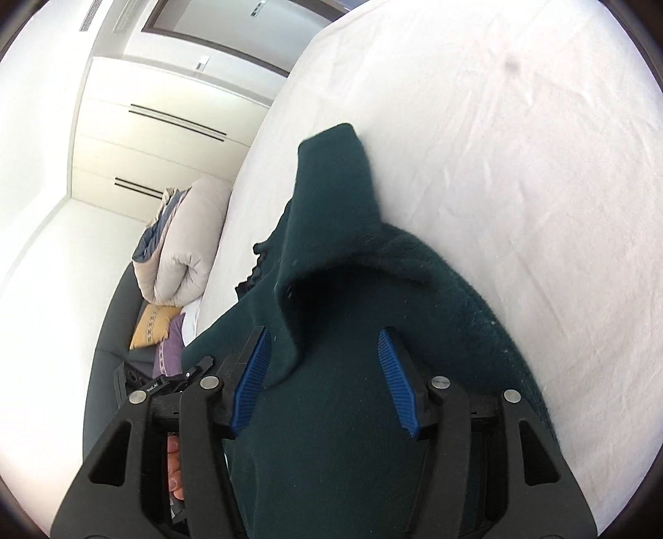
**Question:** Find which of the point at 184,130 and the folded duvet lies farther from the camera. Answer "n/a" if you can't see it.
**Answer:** point at 184,130

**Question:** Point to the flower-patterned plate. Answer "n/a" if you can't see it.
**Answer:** n/a

